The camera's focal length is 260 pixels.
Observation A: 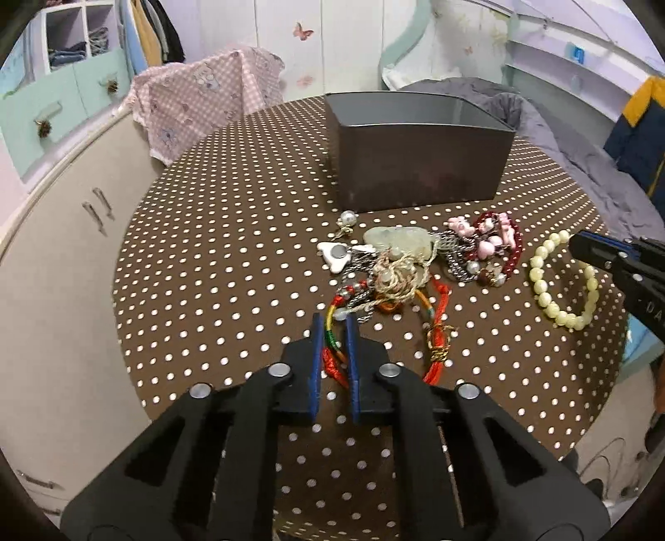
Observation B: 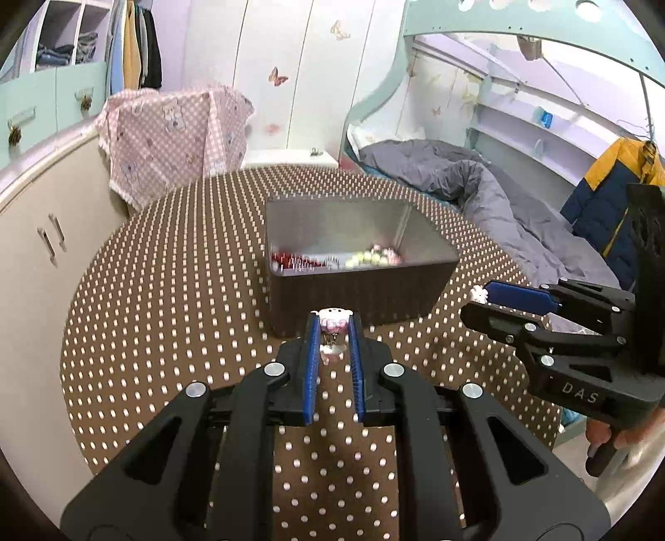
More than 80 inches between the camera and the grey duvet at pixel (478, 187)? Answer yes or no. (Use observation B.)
No
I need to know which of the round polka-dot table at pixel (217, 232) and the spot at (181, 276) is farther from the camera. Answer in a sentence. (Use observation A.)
The round polka-dot table at pixel (217, 232) sits farther back.
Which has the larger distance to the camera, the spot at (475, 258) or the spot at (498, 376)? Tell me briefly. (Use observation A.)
The spot at (475, 258), I'd say.
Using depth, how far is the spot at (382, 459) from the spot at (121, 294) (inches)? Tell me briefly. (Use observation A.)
Around 7.8 inches, point to point.
